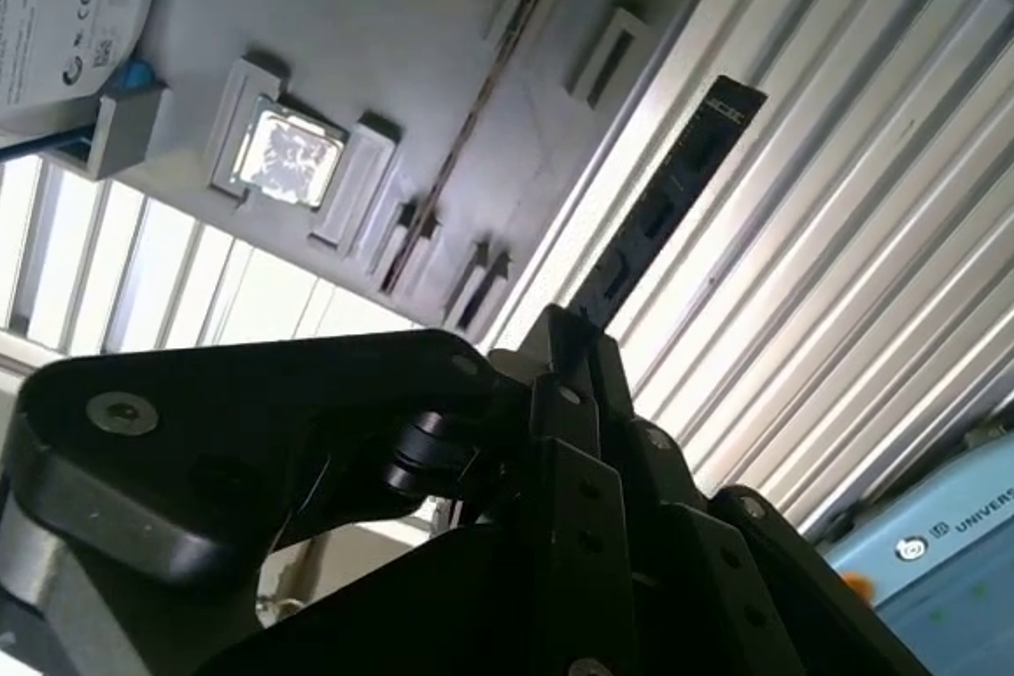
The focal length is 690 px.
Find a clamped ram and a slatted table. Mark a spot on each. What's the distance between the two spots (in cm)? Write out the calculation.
Clamped ram: at (662, 193), depth ≈ 13.8 cm
Slatted table: at (901, 218), depth ≈ 31.3 cm
Difference in the image plane ≈ 14.2 cm
Depth difference = 31.3 − 13.8 = 17.5 cm
Distance = √(difference in the image plane² + depth difference²) = √(14.2² + 17.5²) = 22.5 cm
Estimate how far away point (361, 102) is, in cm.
27.3
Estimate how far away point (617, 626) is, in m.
0.071
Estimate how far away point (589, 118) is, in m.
0.279
